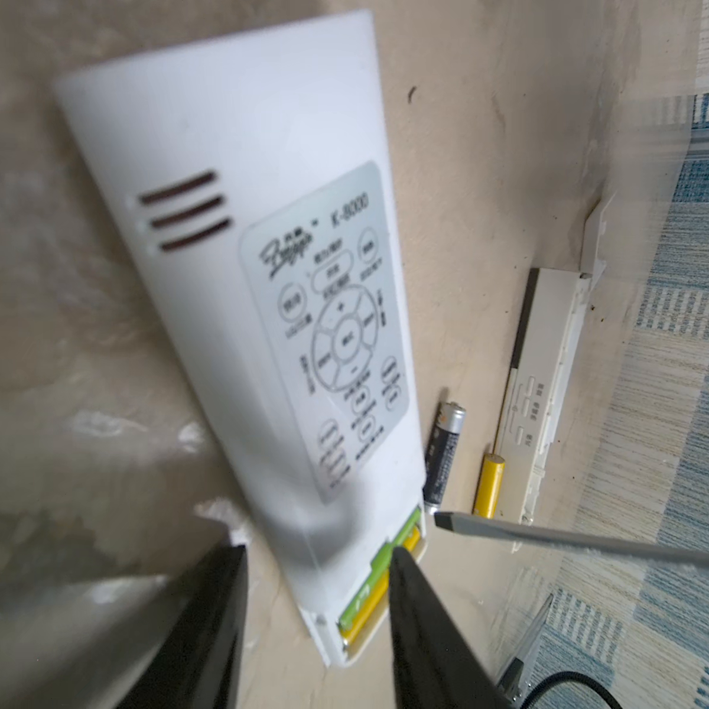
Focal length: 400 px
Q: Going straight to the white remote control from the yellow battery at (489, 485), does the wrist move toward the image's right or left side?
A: left
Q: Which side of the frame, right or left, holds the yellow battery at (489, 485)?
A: right
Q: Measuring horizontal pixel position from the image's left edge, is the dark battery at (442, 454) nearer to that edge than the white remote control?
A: no
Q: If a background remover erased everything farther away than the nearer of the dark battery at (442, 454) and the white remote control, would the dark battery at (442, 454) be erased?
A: yes
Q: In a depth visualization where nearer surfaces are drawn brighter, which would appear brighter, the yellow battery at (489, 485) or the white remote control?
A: the white remote control
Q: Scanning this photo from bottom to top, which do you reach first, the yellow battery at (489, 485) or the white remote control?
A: the yellow battery
